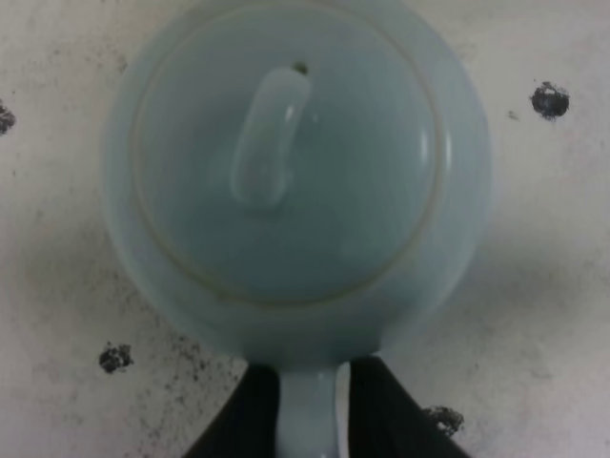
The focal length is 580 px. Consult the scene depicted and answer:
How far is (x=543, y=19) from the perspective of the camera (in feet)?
0.531

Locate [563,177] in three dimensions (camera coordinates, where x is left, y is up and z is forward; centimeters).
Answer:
(-6.9, 1.5, 15.8)

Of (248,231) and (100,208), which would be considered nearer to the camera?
(248,231)

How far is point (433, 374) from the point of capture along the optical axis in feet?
0.515

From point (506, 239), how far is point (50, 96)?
136 mm

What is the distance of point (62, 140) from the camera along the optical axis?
0.555 ft

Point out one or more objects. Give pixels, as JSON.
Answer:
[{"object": "blue porcelain teapot", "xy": [286, 172]}]

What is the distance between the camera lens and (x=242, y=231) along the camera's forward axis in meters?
0.146

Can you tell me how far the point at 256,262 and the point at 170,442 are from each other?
58 mm

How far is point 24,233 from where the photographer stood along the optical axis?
168 mm

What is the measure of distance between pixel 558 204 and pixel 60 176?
14.0 cm

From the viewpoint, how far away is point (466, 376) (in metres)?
0.156

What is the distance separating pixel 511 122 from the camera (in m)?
0.160

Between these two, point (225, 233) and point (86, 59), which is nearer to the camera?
point (225, 233)

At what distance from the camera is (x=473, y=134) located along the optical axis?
159mm

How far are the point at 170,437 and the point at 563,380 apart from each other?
107 millimetres

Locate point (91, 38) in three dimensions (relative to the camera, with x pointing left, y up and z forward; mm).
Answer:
(64, 57, 170)

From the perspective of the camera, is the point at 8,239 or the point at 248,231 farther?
the point at 8,239
